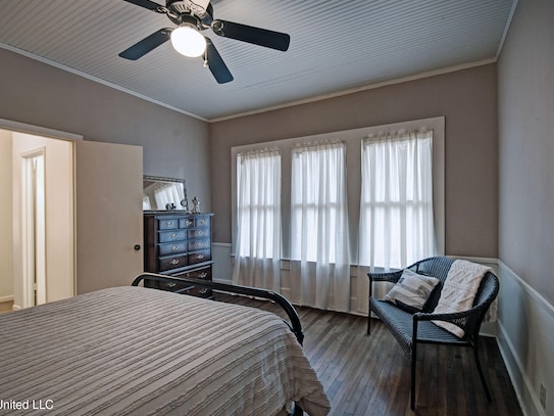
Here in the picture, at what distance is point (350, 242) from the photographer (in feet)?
11.8

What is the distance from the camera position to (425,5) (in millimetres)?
2098

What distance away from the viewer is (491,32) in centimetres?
240

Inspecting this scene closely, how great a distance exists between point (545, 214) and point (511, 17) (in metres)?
1.71

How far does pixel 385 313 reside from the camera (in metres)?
2.49

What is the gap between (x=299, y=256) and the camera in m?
3.99

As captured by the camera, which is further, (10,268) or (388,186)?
(10,268)

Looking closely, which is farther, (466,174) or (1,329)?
(466,174)

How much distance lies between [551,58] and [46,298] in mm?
5111

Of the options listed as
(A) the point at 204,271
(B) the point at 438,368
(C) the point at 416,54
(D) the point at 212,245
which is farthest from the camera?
(D) the point at 212,245

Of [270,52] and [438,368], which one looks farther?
[270,52]

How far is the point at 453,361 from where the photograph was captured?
2408 mm

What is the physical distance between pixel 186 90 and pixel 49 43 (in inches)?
54.5

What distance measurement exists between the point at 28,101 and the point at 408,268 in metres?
4.25

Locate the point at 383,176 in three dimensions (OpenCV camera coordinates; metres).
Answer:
(1.29, -0.38, 3.35)

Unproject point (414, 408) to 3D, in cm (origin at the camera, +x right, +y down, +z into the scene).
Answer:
(93, 135, 185)

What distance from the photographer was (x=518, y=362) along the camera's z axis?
77.5 inches

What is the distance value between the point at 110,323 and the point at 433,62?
3647mm

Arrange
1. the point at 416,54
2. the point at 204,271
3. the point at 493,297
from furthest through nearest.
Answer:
1. the point at 204,271
2. the point at 416,54
3. the point at 493,297

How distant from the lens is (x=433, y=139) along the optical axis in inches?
122

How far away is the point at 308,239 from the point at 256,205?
982 millimetres

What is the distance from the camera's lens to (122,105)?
3.73 meters

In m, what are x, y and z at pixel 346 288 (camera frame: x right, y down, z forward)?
(0.90, 1.04, 3.58)
